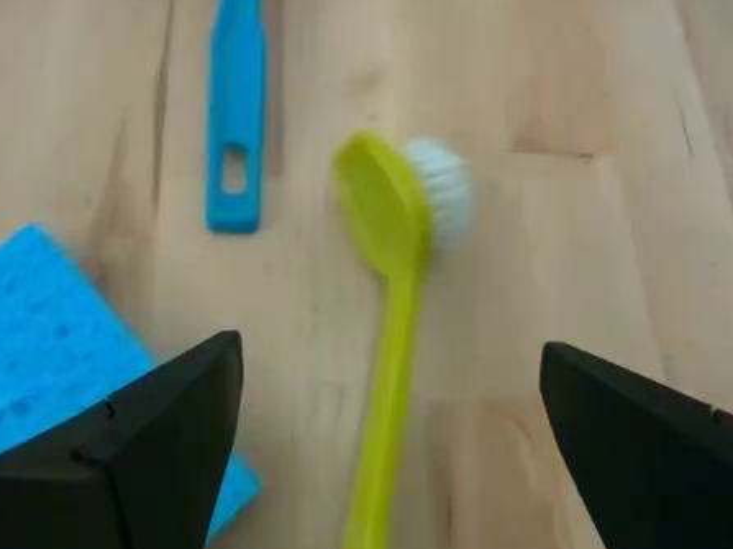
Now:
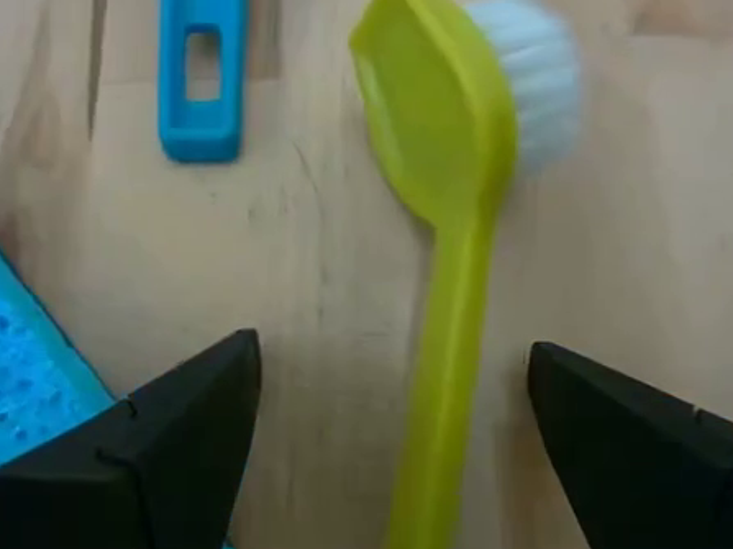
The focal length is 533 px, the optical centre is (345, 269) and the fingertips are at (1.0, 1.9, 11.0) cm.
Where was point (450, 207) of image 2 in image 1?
[395, 265]
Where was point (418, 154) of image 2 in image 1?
[376, 233]
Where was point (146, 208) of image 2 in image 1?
[195, 263]
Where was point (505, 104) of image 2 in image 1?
[426, 208]
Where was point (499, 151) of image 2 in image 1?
[423, 234]
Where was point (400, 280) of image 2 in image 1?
[364, 311]
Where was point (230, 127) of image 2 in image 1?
[253, 212]
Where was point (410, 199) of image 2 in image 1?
[371, 259]
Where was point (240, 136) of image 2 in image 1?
[259, 217]
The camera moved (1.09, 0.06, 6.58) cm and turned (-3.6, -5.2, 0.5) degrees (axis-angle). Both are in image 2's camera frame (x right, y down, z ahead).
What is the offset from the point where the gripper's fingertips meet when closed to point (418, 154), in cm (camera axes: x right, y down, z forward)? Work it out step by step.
In image 1: (376, 233)
Lens distortion: small
With the camera's turn undone = (376, 233) rotated by (3.6, 5.2, -0.5) degrees = (425, 198)
Shift in y = 198 - 154 = 44 px
Pixels from centre = 198 - 269 = -71 px
Depth = (focal length × move down - pixels from centre × move ahead) / shift = (533 × 0.06 - (-71) × 6.58) / 44 = (31.98 - (-467.18)) / 44 = 499.16 / 44 = 11.3 cm
Right of the camera = (x - centre x) × depth / focal length = (418 - 345) × 11.3 / 533 = 1.5 cm
Down from the camera = (y - centre y) × depth / focal length = (154 - 269) × 11.3 / 533 = -2.4 cm
Offset = (right, down, depth) - fingertips = (1.5, -2.4, 11.3) - (1.0, 1.9, 11.0) = (0.5, -4.3, 0.3) cm
Between the fingers? no
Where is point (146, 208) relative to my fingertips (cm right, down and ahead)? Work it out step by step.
In image 1: (195, 263)
Lens distortion: small
With the camera's turn undone = (195, 263) rotated by (3.6, 5.2, -0.5) degrees = (246, 231)
Shift in x = 246 - 146 = 100 px
Pixels from centre = 246 - 345 = -99 px
Depth = (focal length × move right - pixels from centre × move ahead) / shift = (533 × 1.09 - (-99) × 6.58) / 100 = (580.97 - (-651.42)) / 100 = 1232.39 / 100 = 12.3 cm
Right of the camera = (x - centre x) × depth / focal length = (146 - 345) × 12.3 / 533 = -4.6 cm
Down from the camera = (y - centre y) × depth / focal length = (208 - 269) × 12.3 / 533 = -1.4 cm
Offset = (right, down, depth) - fingertips = (-4.6, -1.4, 12.3) - (1.0, 1.9, 11.0) = (-5.6, -3.3, 1.3) cm
Between the fingers? no
